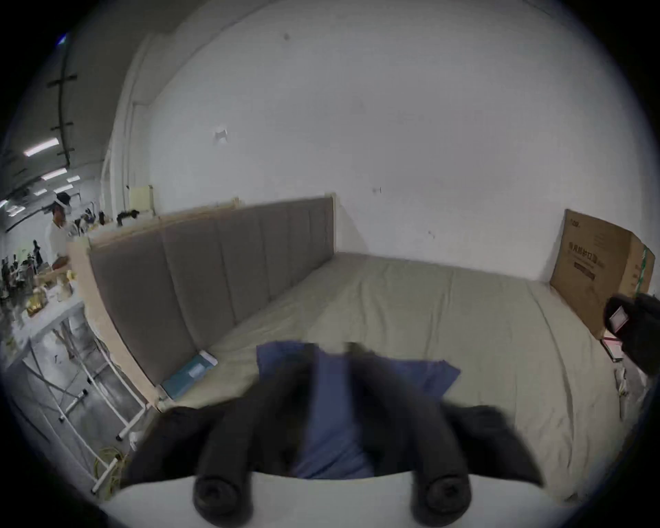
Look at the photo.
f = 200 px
Estimate the real-world distance between the spot at (x=339, y=237) and the spot at (x=498, y=253). around 0.973 metres
From this vantage point, how far off is the spot at (x=439, y=120)? around 0.739 metres
Give me the depth of the spot at (x=339, y=237). around 1.214 metres
Roughly how far is the spot at (x=295, y=109) from the spot at (x=437, y=288) in the actual scene? around 1.342 metres
I want the one farther from the camera, the spot at (x=213, y=348) or the spot at (x=295, y=109). the spot at (x=295, y=109)
How far off is the spot at (x=503, y=263) from whoever took this picture? around 0.836 metres
